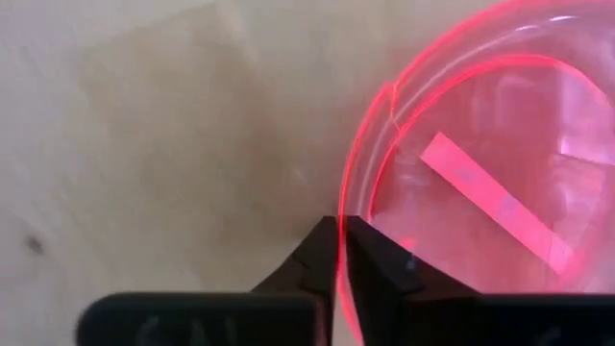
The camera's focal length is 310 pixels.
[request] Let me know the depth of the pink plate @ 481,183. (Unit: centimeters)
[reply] Depth: 11.6 centimeters.
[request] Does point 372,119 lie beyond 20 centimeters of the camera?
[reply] No.
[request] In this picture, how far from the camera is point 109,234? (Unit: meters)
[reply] Roughly 0.091 meters.
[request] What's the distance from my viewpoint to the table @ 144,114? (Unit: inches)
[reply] Maybe 3.5 inches.
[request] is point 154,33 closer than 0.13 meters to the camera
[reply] Yes.
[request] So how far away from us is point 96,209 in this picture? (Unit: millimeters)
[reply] Close to 90 millimeters.
